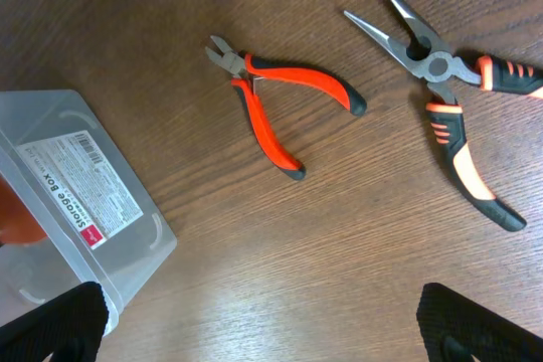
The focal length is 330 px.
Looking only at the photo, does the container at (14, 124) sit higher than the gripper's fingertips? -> Yes.
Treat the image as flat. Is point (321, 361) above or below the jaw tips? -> Below.
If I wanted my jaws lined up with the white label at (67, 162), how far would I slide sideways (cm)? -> Left 13.9 cm.
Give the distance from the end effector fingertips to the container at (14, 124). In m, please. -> Roughly 0.210 m.
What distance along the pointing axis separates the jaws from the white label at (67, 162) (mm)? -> Roughly 144 mm.
